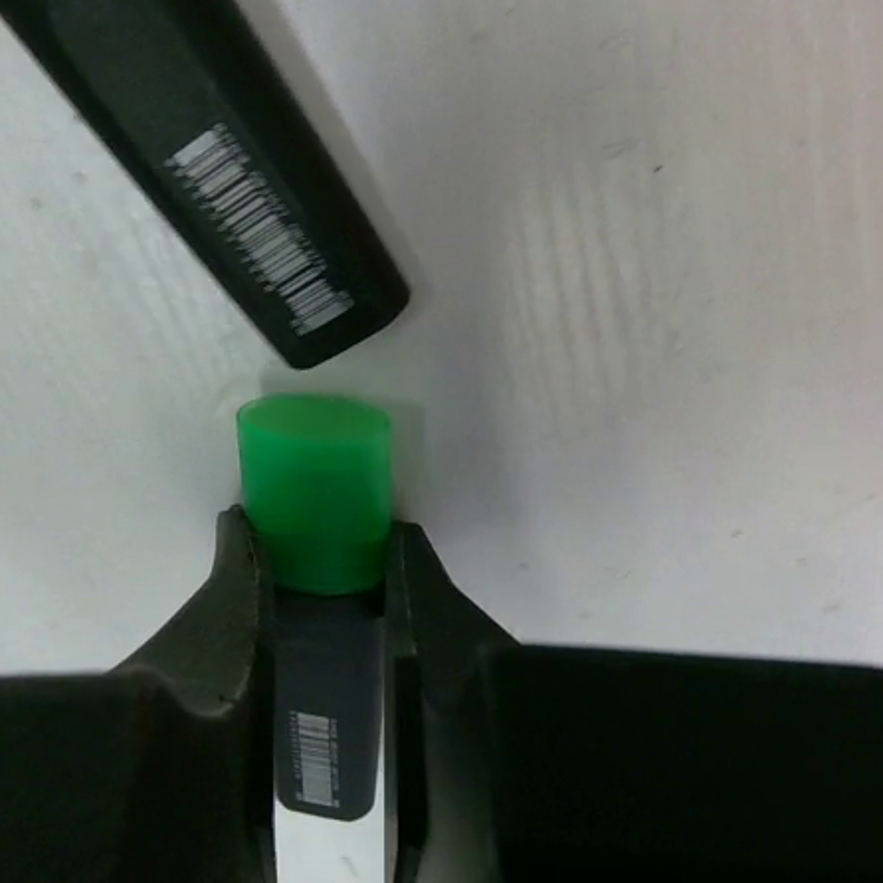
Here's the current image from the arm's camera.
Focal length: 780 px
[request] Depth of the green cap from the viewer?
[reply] 12.4 cm
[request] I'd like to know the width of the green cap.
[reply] 2.5 cm
